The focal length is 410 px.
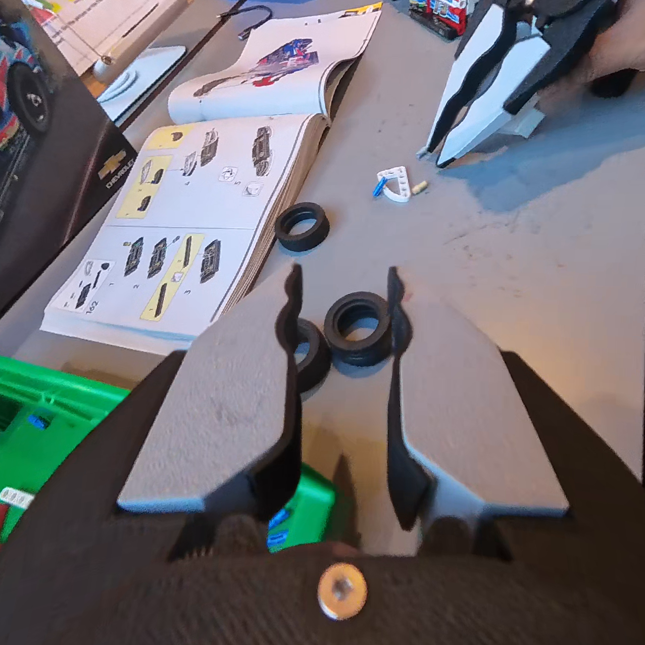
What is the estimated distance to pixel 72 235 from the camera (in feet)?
1.436

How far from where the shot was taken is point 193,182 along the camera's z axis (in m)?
0.378

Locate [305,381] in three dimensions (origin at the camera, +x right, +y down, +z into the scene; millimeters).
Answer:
(-9, 34, 245)

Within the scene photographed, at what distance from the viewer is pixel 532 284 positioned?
24.3 cm

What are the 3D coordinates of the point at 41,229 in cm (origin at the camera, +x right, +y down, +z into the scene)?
(-27.2, -9.3, 41.2)

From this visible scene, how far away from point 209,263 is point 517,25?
28.2 centimetres

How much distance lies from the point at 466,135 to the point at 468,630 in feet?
1.011

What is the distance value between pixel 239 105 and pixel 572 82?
0.314 metres

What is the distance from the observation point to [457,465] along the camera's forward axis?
0.225 ft

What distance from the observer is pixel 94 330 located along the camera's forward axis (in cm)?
34.5

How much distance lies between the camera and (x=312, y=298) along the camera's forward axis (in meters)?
0.293

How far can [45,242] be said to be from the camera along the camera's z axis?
1.374 feet

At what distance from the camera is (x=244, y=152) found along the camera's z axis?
1.216 feet

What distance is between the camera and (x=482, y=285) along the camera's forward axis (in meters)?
0.253

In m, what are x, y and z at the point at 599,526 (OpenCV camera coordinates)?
(0.041, 0.030, 0.059)

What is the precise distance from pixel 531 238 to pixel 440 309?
0.641ft
